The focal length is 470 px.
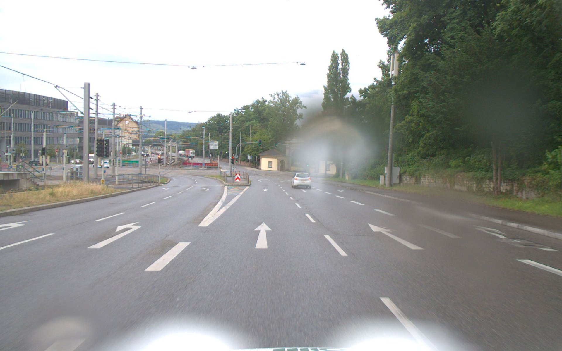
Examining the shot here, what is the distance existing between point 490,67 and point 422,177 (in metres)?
16.9

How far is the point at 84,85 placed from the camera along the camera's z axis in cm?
3222

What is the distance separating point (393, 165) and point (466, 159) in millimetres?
14067

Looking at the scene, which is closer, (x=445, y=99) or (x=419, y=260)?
(x=419, y=260)

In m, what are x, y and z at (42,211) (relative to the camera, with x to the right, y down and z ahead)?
(-8.53, 1.31, 16.61)

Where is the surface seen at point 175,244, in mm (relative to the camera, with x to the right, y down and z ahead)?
(-2235, 1387, 9605)

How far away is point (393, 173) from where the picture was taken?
43.4 metres

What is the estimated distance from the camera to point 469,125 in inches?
863

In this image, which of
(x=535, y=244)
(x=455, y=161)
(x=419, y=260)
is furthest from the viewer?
(x=455, y=161)

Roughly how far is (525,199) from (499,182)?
310 cm

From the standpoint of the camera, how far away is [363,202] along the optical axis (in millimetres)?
23075

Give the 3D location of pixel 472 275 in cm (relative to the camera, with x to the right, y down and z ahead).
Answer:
(272, 143, 688)

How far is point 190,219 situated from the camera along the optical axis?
1451 cm

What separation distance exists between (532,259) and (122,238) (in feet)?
26.8

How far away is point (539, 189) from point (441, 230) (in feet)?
37.6

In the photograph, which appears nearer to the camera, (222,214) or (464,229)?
(464,229)

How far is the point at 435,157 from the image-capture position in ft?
130

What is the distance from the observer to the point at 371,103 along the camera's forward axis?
2125 inches

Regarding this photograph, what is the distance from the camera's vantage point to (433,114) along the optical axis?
24.5 metres

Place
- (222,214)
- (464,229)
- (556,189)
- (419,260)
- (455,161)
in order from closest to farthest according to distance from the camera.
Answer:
(419,260), (464,229), (222,214), (556,189), (455,161)

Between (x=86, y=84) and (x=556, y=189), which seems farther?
(x=86, y=84)

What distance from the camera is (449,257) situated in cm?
824

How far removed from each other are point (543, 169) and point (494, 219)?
7.09 meters
